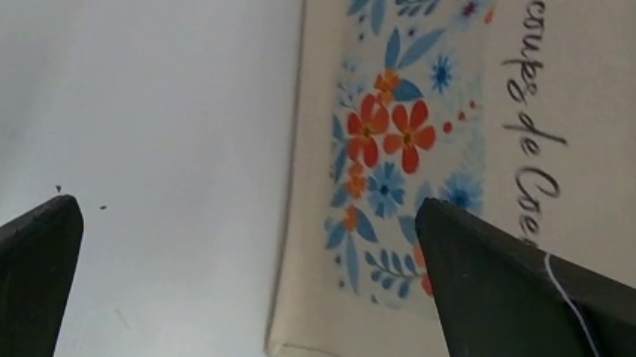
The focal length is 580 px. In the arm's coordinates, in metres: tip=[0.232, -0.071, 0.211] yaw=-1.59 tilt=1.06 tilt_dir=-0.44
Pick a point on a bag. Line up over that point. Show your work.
Bag: pixel (518, 56)
Spot straight below the gripper: (35, 192)
Gap right in the image: about 0.173 m
Gap up in the image: about 0.068 m
Image right, in the arm's axes = (cos(yaw), sin(yaw)) = (cos(-1.59), sin(-1.59)) = (-0.019, -1.000)
Image up, in the arm's axes = (-sin(yaw), cos(yaw)) = (1.000, -0.019)
Move = gap right * image right + gap up * image up = 0.173 * (-0.019, -1.000) + 0.068 * (1.000, -0.019) = (0.065, -0.174) m
Target = tip + move = (0.232, -0.071) + (0.065, -0.174) = (0.297, -0.245) m
Distance to move = sqrt(0.065^2 + (-0.174)^2) = 0.186 m
Lined up to begin with (within 0.02 m)? 0.186 >= 0.02, so no
